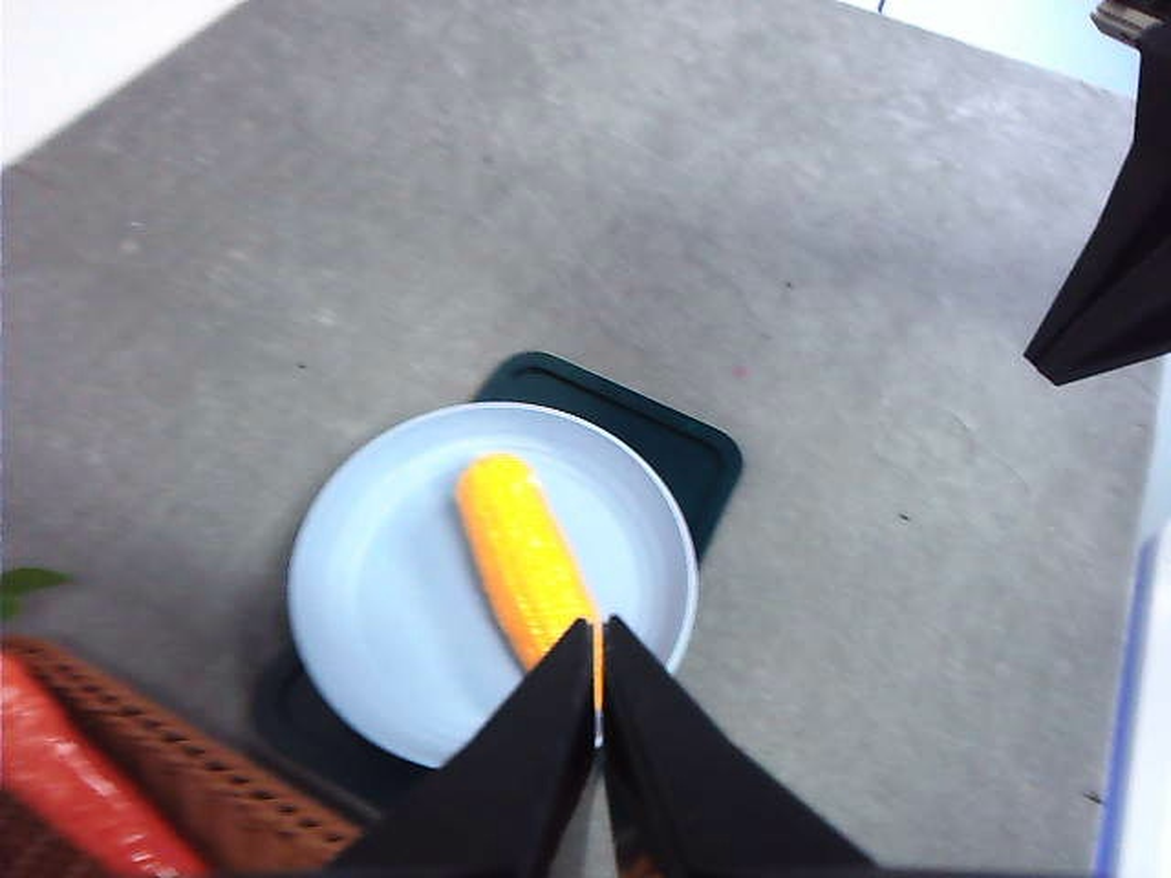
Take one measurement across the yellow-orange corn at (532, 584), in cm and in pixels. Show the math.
True span ≈ 4.8 cm
Edges: (489, 603), (575, 566)
Span in pixels = √((575 − 489)² + (603 − 566)²) = 94 px
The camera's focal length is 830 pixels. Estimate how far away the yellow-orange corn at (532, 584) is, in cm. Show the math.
Depth = focal length × true span / span in pixels = 830 × 4.8 / 94 = 42.4 cm
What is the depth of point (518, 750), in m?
0.084
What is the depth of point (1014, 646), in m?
0.451
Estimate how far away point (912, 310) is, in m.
0.587
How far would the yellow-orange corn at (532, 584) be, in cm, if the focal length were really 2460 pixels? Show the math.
Depth = focal length × true span / span in pixels = 2460 × 4.8 / 94 = 125.6 cm
